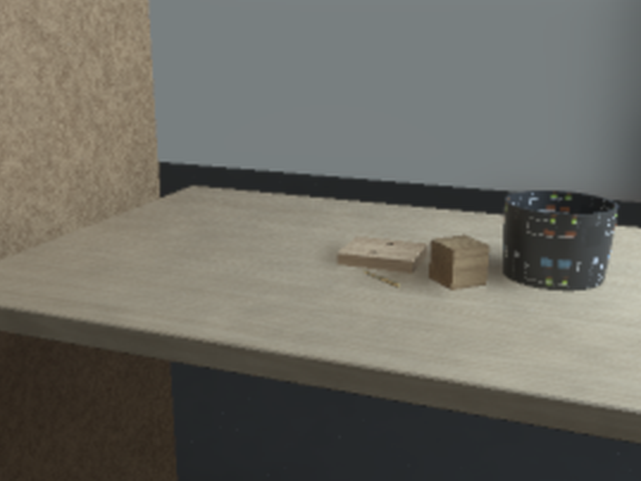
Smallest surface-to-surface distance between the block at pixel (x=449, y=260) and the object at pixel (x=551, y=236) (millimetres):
33
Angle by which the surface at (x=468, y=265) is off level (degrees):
90
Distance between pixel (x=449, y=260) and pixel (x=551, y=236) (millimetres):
114
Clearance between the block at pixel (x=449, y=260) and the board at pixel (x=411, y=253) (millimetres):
24
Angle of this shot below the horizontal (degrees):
16
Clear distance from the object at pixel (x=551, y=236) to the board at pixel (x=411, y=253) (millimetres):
97
